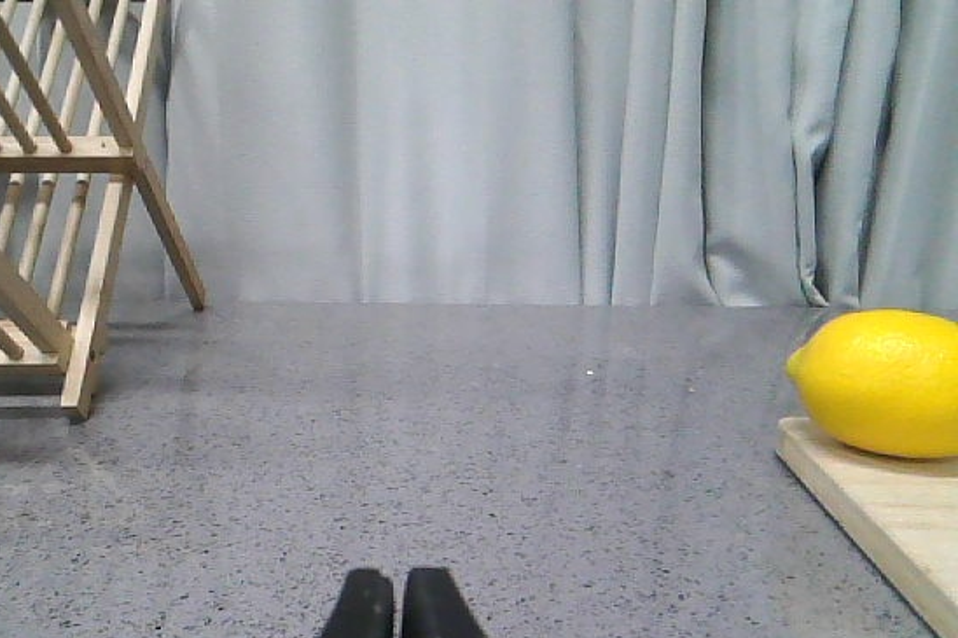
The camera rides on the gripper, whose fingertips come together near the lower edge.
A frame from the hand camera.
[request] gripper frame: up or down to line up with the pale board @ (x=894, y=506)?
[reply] down
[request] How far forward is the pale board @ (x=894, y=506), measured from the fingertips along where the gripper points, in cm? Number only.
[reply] 19.8
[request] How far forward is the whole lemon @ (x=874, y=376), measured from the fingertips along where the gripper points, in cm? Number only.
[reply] 23.8
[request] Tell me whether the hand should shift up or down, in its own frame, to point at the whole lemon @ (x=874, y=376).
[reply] down
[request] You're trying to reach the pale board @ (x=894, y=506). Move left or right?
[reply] right
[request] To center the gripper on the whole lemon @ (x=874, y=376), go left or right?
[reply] right
